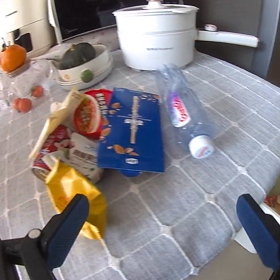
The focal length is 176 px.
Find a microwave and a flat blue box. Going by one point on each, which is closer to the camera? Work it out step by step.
Microwave: pixel (101, 3), depth ~ 40.3 cm
Flat blue box: pixel (130, 132), depth ~ 25.0 cm
Depths: 25.0 < 40.3
Closer to the camera: flat blue box
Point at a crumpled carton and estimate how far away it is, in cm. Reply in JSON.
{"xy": [75, 152], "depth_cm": 23.0}
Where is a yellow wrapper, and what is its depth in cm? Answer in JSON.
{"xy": [69, 186], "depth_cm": 18.0}
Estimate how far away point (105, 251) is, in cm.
16.7
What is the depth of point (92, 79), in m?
0.361
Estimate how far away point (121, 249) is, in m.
0.170
